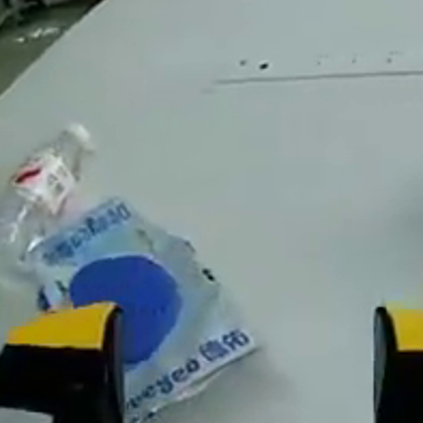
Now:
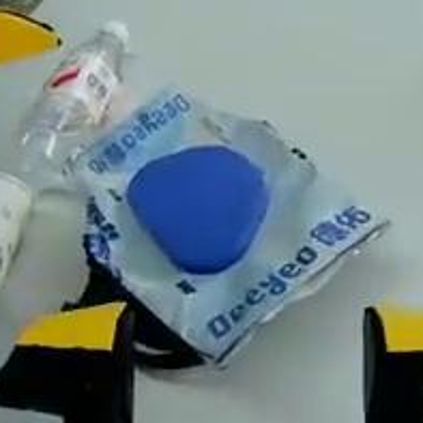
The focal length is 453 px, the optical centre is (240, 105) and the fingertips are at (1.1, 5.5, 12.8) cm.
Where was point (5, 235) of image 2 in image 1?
out of view
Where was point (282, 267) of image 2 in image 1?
[174, 371]
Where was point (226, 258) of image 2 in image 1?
[140, 353]
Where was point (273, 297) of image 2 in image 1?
[162, 394]
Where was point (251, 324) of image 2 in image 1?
[141, 414]
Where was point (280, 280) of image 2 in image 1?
[170, 381]
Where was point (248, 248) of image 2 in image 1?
[157, 348]
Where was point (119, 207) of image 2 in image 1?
[62, 297]
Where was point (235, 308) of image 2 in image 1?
[135, 398]
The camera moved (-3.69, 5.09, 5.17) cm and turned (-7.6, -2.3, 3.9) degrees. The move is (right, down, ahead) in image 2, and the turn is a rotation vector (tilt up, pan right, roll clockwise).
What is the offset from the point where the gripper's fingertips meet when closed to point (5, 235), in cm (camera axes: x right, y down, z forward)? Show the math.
Match in image 1: out of view, so can't triangulate
Depth by eye ≈ 29.2 cm
Right of the camera ≈ -17.3 cm
Down from the camera ≈ 9.6 cm
From the fingertips = (right, down, depth) - fingertips = (-17.3, 9.6, 29.2) - (1.1, 5.5, 12.8) = (-18.4, 4.1, 16.4) cm
Between the fingers? no
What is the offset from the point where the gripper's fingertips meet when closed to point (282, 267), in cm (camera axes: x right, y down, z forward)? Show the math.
Match in image 1: (174, 371)
Lens distortion: too large to triangulate
Depth by eye ≈ 18.7 cm
Right of the camera ≈ 1.8 cm
Down from the camera ≈ 7.0 cm
From the fingertips = (right, down, depth) - fingertips = (1.8, 7.0, 18.7) - (1.1, 5.5, 12.8) = (0.7, 1.5, 5.9) cm
Between the fingers? no
